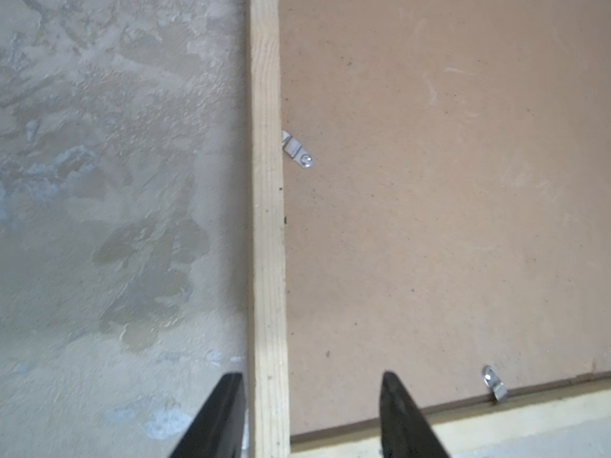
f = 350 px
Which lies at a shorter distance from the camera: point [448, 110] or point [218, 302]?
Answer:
point [218, 302]
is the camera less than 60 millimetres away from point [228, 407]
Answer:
no
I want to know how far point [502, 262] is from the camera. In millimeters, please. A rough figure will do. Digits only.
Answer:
213
